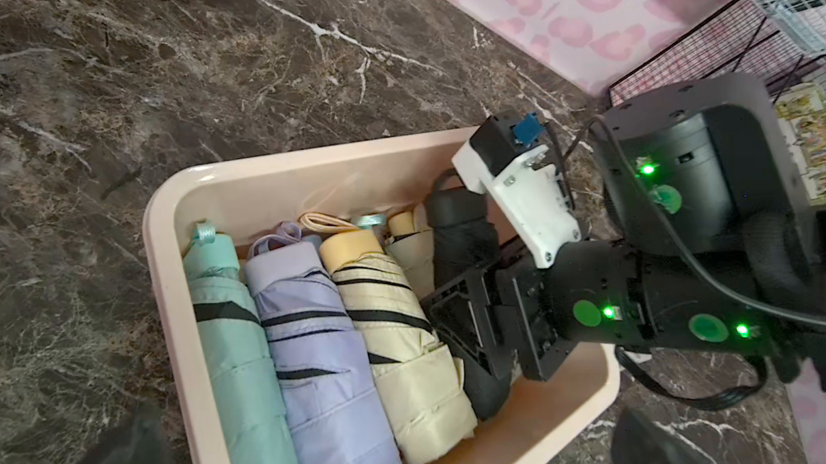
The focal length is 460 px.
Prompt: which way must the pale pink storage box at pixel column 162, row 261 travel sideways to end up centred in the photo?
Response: right

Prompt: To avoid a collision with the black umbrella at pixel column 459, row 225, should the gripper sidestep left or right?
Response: left

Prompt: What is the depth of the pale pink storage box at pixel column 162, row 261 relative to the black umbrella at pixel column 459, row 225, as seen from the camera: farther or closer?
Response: closer

